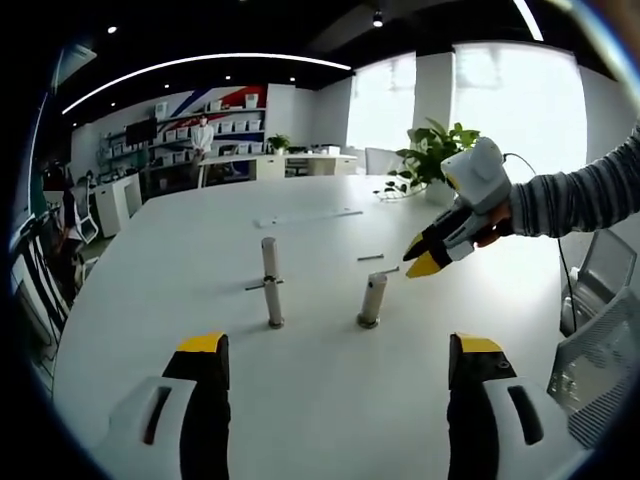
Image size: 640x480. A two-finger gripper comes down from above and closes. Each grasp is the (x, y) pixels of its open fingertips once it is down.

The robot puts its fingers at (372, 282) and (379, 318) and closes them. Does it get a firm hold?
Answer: Yes

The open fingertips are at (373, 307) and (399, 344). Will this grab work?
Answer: No

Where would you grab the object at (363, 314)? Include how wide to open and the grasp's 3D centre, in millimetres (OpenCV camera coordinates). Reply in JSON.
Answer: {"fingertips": [[355, 297], [389, 300]], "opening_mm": 37, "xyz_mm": [43, 59, 220]}

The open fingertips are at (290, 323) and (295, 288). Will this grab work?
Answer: No

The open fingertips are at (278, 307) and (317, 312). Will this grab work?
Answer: No

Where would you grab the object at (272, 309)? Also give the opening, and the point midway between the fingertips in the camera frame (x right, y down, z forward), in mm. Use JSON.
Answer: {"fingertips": [[253, 303], [293, 301]], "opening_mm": 43, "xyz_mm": [-63, 61, 210]}

